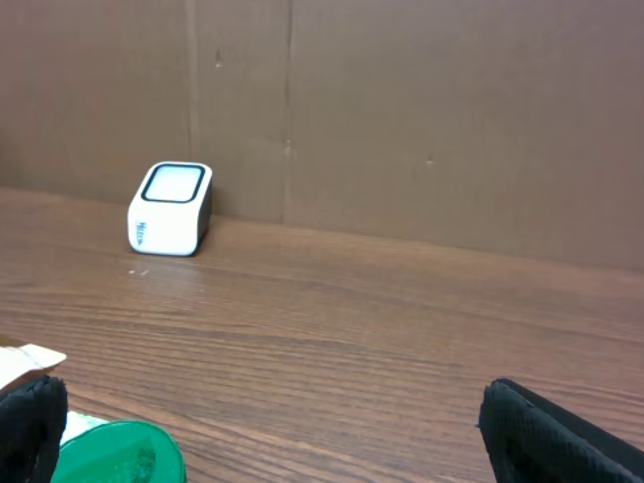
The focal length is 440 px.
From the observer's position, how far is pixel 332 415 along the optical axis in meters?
0.328

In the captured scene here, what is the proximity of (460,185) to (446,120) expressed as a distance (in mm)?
87

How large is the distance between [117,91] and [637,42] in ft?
2.130

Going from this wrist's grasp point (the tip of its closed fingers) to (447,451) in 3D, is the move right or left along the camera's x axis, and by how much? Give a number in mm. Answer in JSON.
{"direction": "right", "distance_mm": 96}

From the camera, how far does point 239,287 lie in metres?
0.481

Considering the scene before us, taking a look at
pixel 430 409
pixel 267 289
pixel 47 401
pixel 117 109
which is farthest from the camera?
pixel 117 109

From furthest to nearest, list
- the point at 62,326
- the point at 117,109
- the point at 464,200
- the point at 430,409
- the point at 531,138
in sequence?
the point at 117,109, the point at 464,200, the point at 531,138, the point at 62,326, the point at 430,409

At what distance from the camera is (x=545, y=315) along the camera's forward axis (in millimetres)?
479

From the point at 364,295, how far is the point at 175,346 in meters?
0.209

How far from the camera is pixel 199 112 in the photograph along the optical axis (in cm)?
61.0

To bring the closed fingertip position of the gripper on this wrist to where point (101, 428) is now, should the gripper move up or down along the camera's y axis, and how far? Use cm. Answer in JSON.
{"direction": "down", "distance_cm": 5.7}

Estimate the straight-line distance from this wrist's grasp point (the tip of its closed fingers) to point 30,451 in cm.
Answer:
4.9

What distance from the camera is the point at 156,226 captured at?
0.515 m

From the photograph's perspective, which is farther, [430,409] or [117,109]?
[117,109]

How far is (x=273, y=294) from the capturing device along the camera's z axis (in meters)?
0.473

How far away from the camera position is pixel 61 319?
399mm

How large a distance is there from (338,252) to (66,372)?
34.6cm

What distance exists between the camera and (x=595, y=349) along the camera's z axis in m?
0.433

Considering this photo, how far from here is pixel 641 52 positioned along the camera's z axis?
0.491 meters

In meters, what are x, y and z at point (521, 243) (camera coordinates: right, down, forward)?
(0.259, 0.003, 0.599)

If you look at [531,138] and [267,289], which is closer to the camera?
[267,289]

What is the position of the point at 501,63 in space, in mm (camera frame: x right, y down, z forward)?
(202, -203, 517)

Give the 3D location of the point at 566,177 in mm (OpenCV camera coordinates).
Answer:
(292, -77, 554)

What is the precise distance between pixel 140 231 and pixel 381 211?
0.323 m

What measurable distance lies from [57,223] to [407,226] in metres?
0.505

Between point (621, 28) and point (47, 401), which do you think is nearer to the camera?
point (47, 401)

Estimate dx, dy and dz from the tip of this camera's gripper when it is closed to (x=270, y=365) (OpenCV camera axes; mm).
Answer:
(-34, 72, 277)
